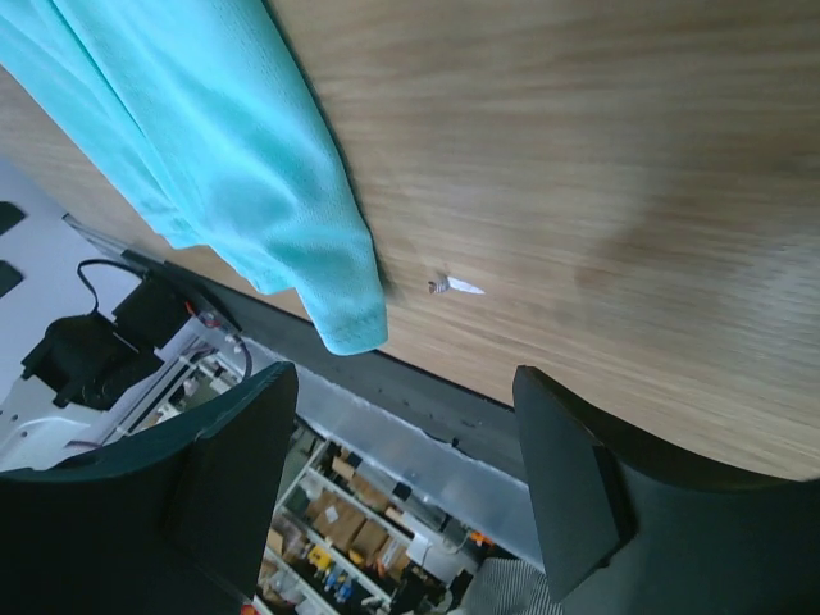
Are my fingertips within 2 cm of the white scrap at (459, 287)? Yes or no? no
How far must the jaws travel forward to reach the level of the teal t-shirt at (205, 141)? Approx. 7.3 cm.
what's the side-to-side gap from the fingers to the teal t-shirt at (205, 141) Maybe 7.0 cm to the left.
